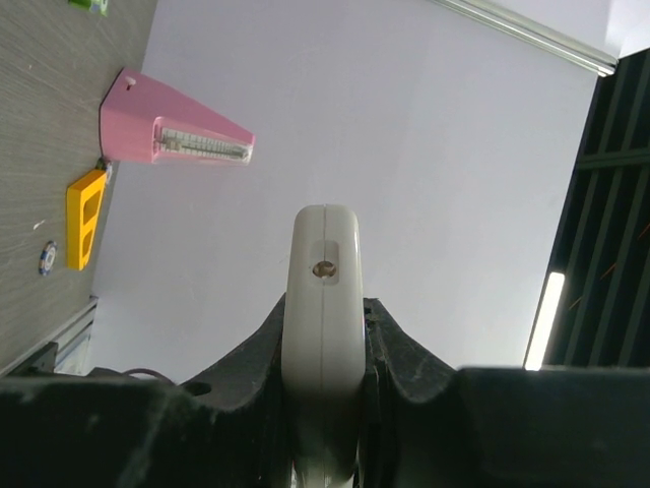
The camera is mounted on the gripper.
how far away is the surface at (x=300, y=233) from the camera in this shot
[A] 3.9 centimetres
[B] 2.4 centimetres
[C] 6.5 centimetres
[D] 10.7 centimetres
[D]
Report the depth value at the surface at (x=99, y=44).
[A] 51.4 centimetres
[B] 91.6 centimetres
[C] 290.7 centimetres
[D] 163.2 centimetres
[A]
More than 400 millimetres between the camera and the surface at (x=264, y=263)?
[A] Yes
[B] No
[A]
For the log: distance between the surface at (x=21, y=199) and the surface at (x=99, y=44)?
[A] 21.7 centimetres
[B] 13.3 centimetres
[A]
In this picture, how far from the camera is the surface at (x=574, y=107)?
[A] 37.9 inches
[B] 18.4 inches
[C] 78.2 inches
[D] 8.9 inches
[A]
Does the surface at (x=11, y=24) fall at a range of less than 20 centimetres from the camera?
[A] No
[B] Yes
[A]
